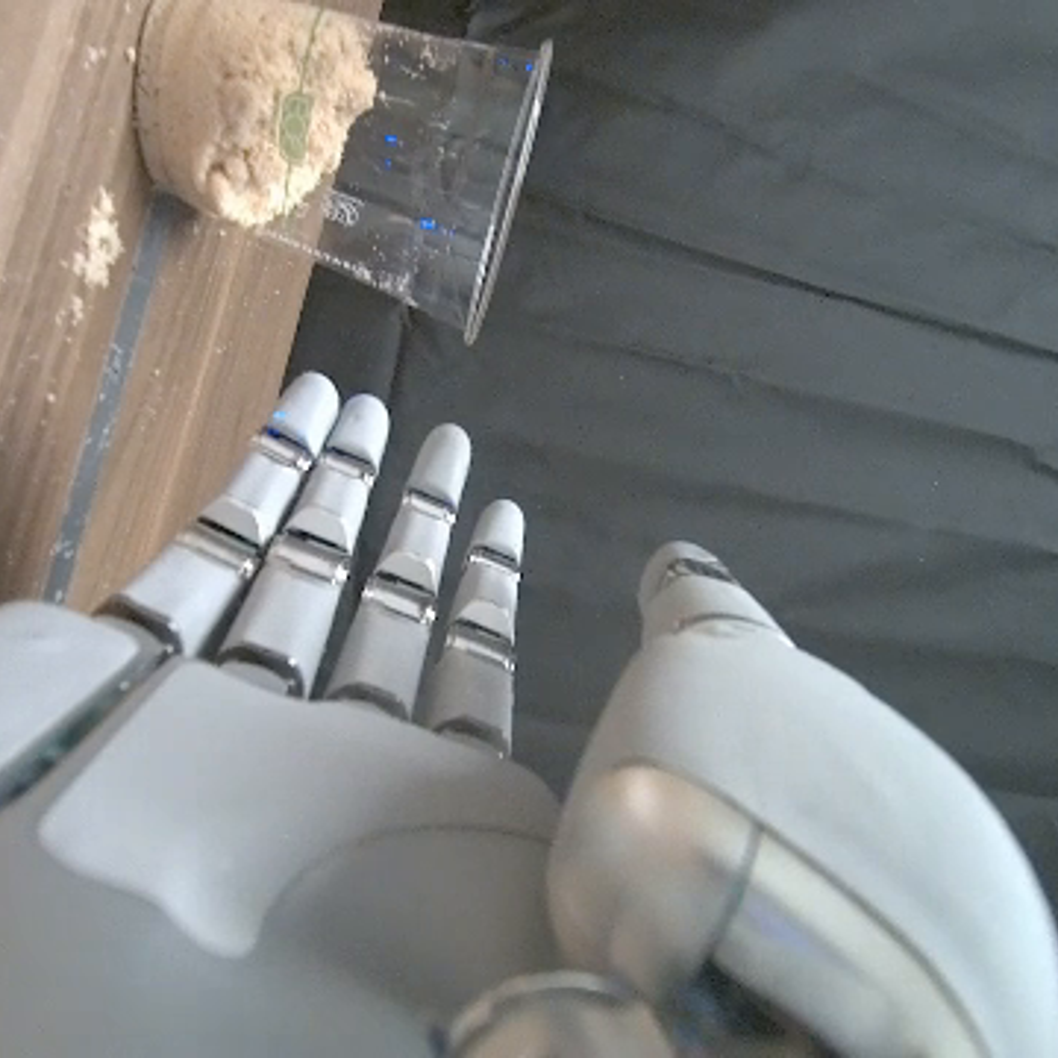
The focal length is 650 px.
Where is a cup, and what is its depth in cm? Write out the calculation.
Pixel: (336, 127)
Edges: (140, 112), (516, 195)
Apparent size = sqrt((516 - 140)^2 + (195 - 112)^2) = 385 px
Physical size: about 12.2 cm
Distance = focal length * physical size / apparent size = 650 * 12.2 / 385 = 20.6 cm
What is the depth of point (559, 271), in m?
0.54
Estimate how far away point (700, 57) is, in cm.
56.2
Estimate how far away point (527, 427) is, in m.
0.54
